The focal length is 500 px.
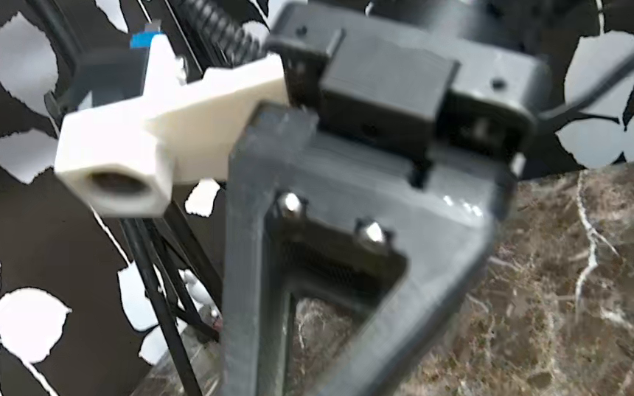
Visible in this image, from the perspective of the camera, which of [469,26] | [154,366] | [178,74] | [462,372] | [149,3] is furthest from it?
[149,3]

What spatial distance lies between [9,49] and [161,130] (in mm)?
530

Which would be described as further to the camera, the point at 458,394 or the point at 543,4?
the point at 458,394

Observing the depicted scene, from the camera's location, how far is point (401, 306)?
108 millimetres

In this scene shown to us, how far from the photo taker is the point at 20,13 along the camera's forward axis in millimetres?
592

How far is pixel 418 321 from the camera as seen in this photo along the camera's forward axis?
4.21 inches

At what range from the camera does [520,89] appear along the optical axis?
107 mm

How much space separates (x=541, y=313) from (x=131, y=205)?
1.210 ft

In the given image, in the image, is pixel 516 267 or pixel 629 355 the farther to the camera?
pixel 516 267

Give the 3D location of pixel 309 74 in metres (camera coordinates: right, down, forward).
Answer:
(-0.002, -0.027, 0.126)

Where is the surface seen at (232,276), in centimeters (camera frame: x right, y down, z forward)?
(-2.1, 1.8, 11.8)

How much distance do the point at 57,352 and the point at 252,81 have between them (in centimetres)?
53.3

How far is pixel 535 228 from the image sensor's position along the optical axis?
1.733 ft

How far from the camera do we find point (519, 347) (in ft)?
1.316

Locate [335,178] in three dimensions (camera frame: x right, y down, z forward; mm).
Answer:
(4, -4, 119)

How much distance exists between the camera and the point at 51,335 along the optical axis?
548 millimetres

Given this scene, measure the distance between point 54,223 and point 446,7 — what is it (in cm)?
55.8

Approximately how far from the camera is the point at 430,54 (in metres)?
0.114

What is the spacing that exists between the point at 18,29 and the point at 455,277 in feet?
2.097

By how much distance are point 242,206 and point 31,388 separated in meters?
0.539

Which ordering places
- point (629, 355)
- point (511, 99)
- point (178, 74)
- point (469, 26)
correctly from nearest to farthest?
point (511, 99) → point (469, 26) → point (178, 74) → point (629, 355)

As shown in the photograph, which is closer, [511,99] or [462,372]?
[511,99]

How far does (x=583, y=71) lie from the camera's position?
0.609 meters
